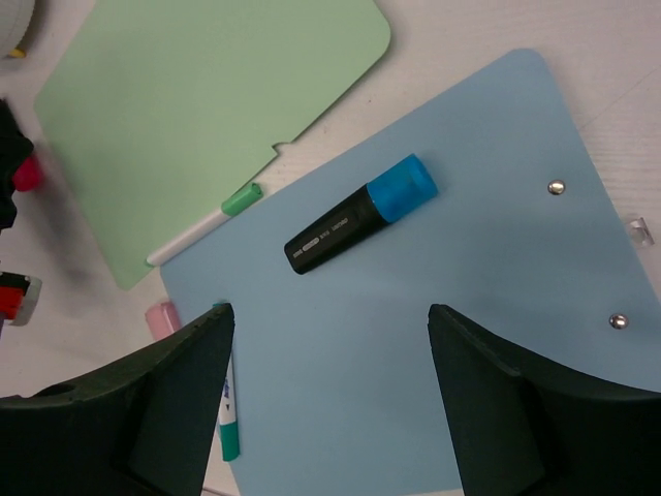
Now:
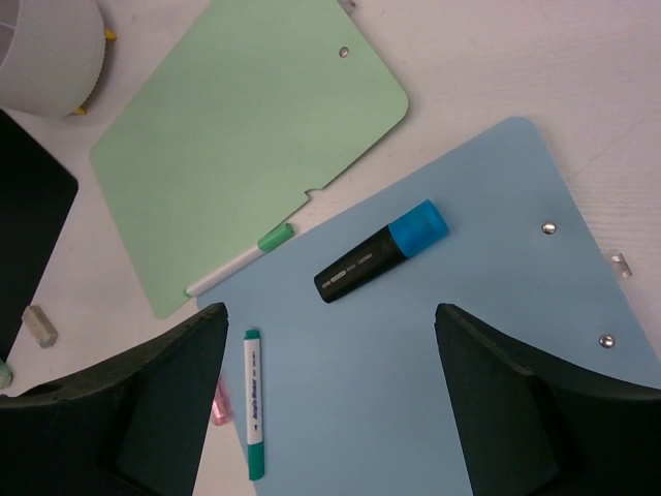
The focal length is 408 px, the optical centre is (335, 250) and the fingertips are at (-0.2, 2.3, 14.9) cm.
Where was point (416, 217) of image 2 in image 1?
[399, 175]
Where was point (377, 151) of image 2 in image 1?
[355, 95]
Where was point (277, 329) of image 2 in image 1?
[247, 302]
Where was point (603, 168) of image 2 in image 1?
[627, 113]
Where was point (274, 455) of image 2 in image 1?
[249, 434]
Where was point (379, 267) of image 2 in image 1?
[357, 233]
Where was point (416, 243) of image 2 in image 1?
[399, 205]
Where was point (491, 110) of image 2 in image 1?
[491, 41]
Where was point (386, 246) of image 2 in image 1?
[364, 210]
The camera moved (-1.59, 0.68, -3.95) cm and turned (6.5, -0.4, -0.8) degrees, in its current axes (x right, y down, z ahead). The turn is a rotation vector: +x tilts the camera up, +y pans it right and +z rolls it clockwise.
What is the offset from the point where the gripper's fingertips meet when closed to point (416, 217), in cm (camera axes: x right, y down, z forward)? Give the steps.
Same point in image 1: (399, 175)
Lens distortion: small
With the camera's turn undone = (399, 175) rotated by (-6.5, 0.4, 0.8) degrees = (402, 223)
Parallax in x = 402 - 416 = -14 px
Pixels from centre = 402 - 335 = 67 px
Depth = (focal length · move right - pixels from centre · move ahead) / parallax = (408 · (-1.59) - 67 · (-3.95)) / (-14) = (-648.72 - (-264.65)) / (-14) = -384.07 / (-14) = 27.4 cm
Right of the camera = (x - centre x) · depth / focal length = (416 - 335) · 27.4 / 408 = 5.4 cm
Down from the camera = (y - centre y) · depth / focal length = (217 - 250) · 27.4 / 408 = -2.2 cm
Offset = (right, down, depth) - fingertips = (5.4, -2.2, 27.4) - (-0.2, 2.3, 14.9) = (5.6, -4.5, 12.5) cm
Between the fingers? no
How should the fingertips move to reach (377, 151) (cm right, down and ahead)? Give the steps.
Same point in image 1: (355, 95)
Lens distortion: small
With the camera's turn undone = (355, 95) rotated by (-6.5, 0.4, 0.8) degrees = (359, 146)
Parallax in x = 359 - 377 = -18 px
Pixels from centre = 359 - 335 = 24 px
Depth = (focal length · move right - pixels from centre · move ahead) / parallax = (408 · (-1.59) - 24 · (-3.95)) / (-18) = (-648.72 - (-94.8)) / (-18) = -553.92 / (-18) = 30.8 cm
Right of the camera = (x - centre x) · depth / focal length = (377 - 335) · 30.8 / 408 = 3.2 cm
Down from the camera = (y - centre y) · depth / focal length = (151 - 250) · 30.8 / 408 = -7.5 cm
Offset = (right, down, depth) - fingertips = (3.2, -7.5, 30.8) - (-0.2, 2.3, 14.9) = (3.4, -9.8, 15.9) cm
Between the fingers? no
